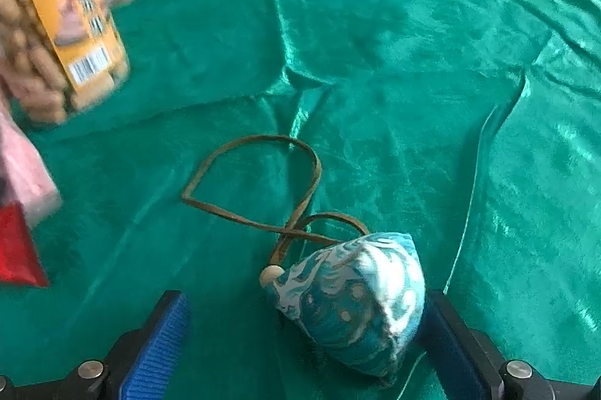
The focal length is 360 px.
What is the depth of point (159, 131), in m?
0.21
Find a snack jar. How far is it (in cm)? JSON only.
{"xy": [52, 29], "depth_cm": 19.2}
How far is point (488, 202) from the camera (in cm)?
14.6
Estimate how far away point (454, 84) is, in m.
0.20
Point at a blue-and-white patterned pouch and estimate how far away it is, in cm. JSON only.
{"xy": [352, 305], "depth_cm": 9.1}
